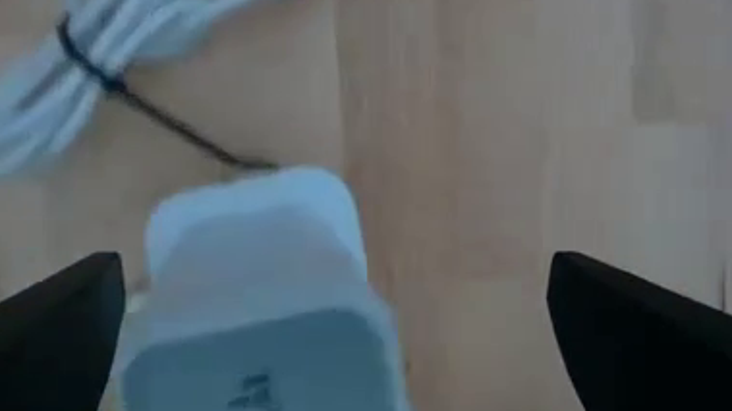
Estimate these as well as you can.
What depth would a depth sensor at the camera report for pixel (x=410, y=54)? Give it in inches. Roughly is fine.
10 inches.
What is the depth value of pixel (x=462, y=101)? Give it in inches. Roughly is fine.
11 inches.
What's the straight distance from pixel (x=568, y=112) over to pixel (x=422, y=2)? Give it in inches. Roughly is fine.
3 inches.
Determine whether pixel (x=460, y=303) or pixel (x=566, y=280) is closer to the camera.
Pixel (x=566, y=280).
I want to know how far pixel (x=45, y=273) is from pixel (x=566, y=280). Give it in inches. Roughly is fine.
9 inches.
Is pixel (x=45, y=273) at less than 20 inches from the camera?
Yes.
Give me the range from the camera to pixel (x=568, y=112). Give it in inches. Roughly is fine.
11 inches.
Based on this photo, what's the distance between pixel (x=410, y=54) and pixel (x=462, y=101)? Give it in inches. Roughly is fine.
1 inch.
